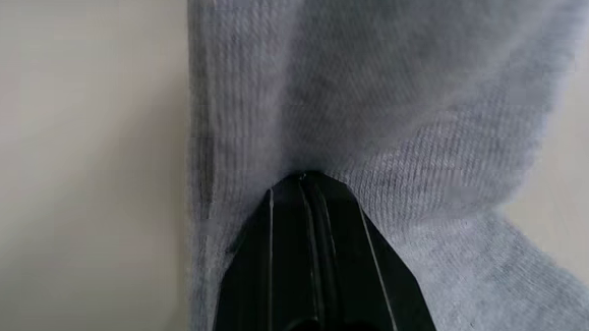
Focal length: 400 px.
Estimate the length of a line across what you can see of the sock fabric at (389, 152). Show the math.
Physical span ≈ 7.6 cm
Endpoints: (191, 152), (533, 152)
Span in pixels = 533 − 191 = 342 px
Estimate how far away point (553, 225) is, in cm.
10.0
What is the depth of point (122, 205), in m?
0.096
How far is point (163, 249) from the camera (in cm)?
8.8
